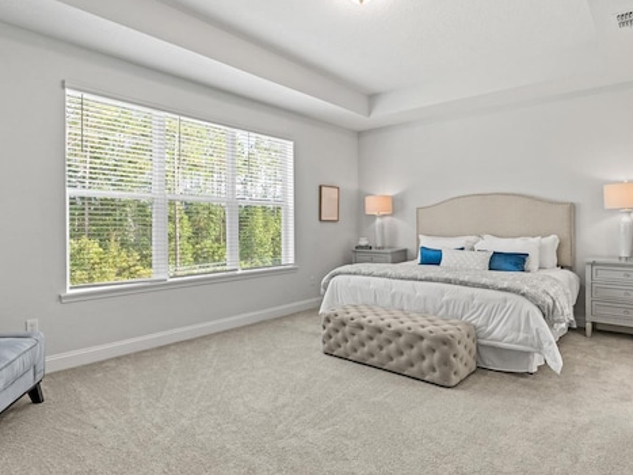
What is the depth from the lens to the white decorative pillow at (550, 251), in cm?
467.2
